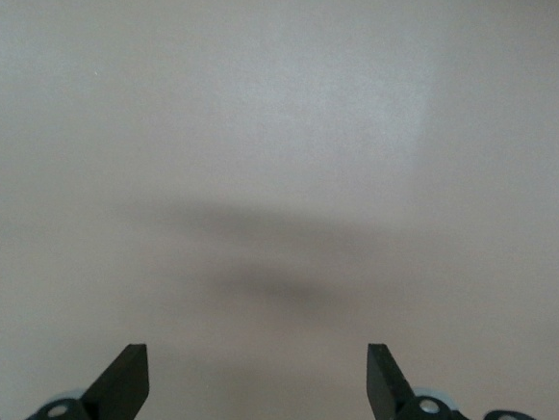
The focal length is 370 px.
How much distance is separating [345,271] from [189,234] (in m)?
0.19

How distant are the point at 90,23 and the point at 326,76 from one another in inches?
10.80

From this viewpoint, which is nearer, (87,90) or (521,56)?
(521,56)

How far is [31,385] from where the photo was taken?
0.49m

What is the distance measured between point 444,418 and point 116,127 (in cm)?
44.0

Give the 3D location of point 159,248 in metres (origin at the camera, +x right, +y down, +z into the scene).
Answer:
(-0.147, 0.047, 0.457)

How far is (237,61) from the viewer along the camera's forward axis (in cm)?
41.9

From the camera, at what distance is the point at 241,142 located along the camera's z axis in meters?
0.43

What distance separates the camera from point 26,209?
0.46m

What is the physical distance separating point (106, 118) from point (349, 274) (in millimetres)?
342

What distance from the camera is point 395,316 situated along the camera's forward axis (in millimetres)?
452

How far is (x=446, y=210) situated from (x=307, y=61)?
234 millimetres

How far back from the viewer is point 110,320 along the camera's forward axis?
0.47 m

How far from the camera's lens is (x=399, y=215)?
434 millimetres

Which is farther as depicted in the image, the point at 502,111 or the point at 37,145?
the point at 37,145

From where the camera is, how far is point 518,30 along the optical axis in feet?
1.30

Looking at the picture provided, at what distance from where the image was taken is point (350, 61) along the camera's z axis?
41.1cm

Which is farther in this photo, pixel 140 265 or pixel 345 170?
pixel 140 265

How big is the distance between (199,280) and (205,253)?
0.04 meters

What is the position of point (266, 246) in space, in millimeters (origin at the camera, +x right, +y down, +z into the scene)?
(-15, 43, 450)

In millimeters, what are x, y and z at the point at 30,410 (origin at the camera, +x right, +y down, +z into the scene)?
(-335, 270, 500)
